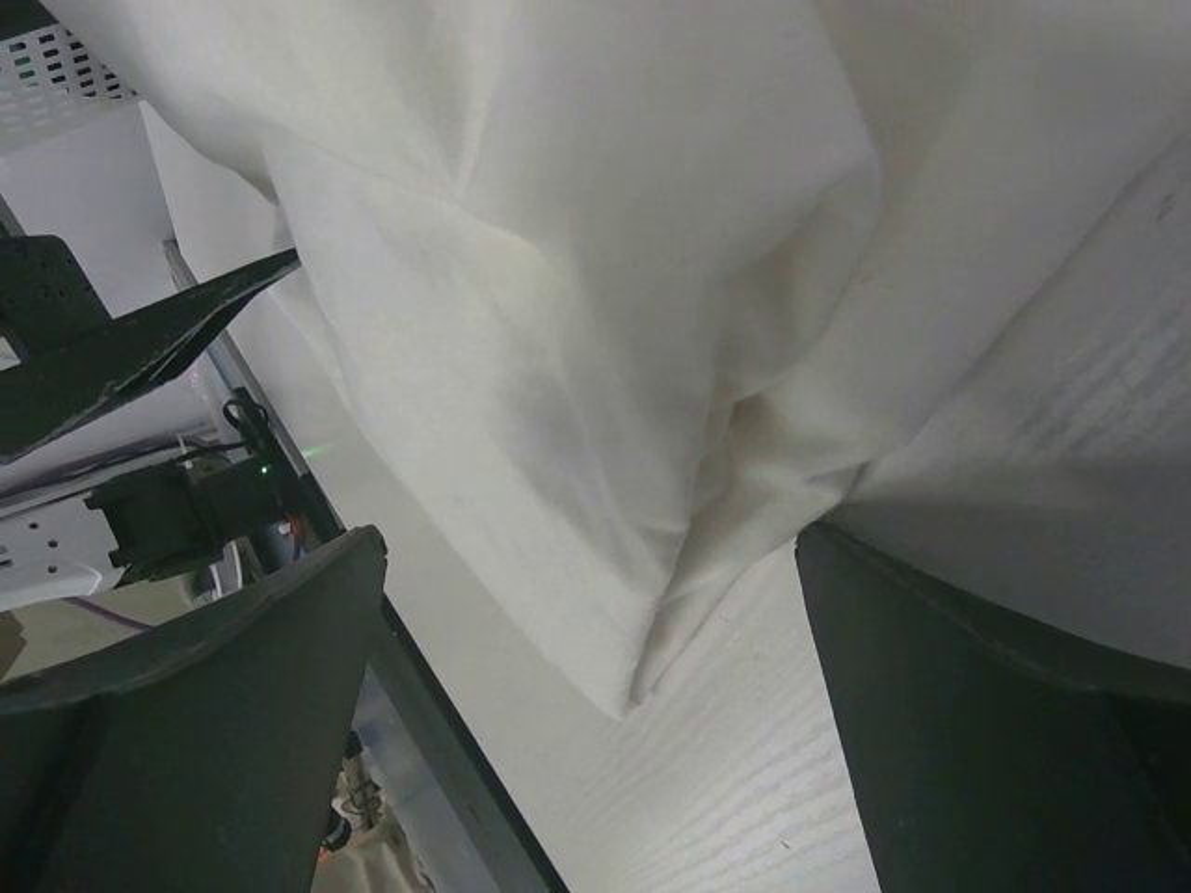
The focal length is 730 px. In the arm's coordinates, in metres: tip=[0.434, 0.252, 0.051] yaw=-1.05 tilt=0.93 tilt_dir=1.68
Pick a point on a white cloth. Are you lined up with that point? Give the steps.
White cloth: at (655, 261)
Where the gripper would land if lowered vertically: (609, 532)
Gap right in the image ≈ 0.023 m
Gap up in the image ≈ 0.065 m
Image right, in the arm's axes = (cos(yaw), sin(yaw)) = (cos(-1.05), sin(-1.05)) = (0.498, -0.867)
Image up, in the arm's axes = (-sin(yaw), cos(yaw)) = (0.867, 0.498)
Move = gap right × image right + gap up × image up = 0.023 × (0.498, -0.867) + 0.065 × (0.867, 0.498) = (0.068, 0.012) m
Target = tip + move = (0.434, 0.252) + (0.068, 0.012) = (0.502, 0.264) m
Length of the move = √(0.068² + 0.012²) = 0.069 m
Lined up (within 0.02 m)? 0.069 ≥ 0.02, so no
